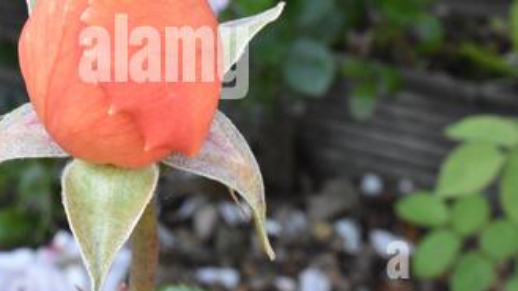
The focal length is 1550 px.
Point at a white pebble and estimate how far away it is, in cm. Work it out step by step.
Pixel: (219, 277)
Edges: (196, 274), (238, 279)
Size in pixels = √((238 - 196)² + (279 - 274)²) = 42 px
Actual size ≈ 1.9 cm
Depth = focal length × actual size / size in pixels = 1550 × 1.9 / 42 = 70.1 cm
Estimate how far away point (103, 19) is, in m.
0.286
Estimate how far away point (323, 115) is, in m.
0.749
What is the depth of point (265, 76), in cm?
66.0
